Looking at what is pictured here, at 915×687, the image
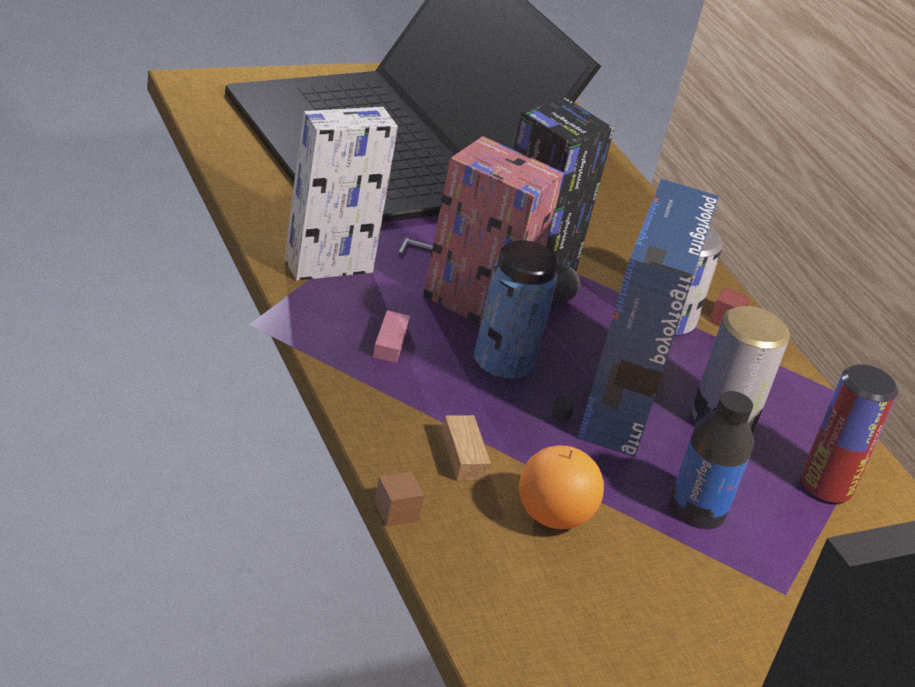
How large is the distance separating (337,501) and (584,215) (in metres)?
1.05

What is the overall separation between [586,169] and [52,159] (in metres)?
1.94

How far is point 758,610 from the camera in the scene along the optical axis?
1332 millimetres

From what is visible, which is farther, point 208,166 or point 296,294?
point 208,166

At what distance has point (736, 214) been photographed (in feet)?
7.20

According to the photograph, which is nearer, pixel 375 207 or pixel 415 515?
pixel 415 515

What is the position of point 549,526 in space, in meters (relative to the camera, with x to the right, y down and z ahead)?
(0.081, 0.161, 1.351)

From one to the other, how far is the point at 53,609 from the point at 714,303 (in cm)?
113.8

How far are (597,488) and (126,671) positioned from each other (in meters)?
1.11

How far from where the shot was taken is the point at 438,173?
1.81 m

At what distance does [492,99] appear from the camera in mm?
1832

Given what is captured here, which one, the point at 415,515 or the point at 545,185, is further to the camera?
the point at 545,185

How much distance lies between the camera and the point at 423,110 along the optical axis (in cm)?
191.0

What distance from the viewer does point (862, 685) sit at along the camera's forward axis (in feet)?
2.67

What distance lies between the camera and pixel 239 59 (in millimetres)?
3762

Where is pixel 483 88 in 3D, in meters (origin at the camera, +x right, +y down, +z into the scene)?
(0.031, -0.307, 1.849)

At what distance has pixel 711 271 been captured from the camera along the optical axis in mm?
1606
